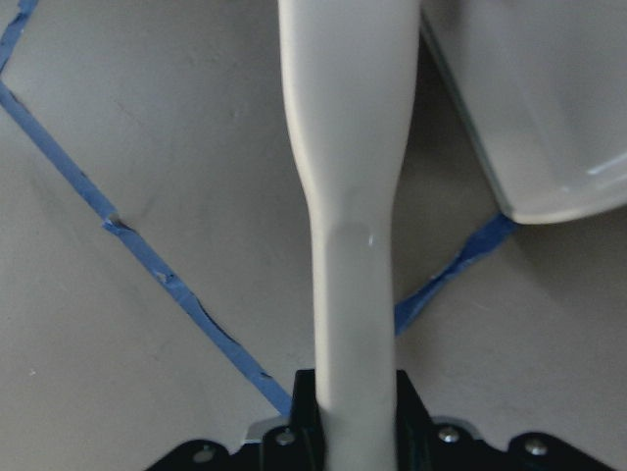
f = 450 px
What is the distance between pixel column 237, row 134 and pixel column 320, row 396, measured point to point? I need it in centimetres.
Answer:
11.8
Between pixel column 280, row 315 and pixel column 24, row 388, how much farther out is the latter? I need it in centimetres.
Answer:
6.2
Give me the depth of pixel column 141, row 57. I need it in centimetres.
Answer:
20.8
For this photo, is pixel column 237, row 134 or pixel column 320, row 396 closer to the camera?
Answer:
pixel column 320, row 396
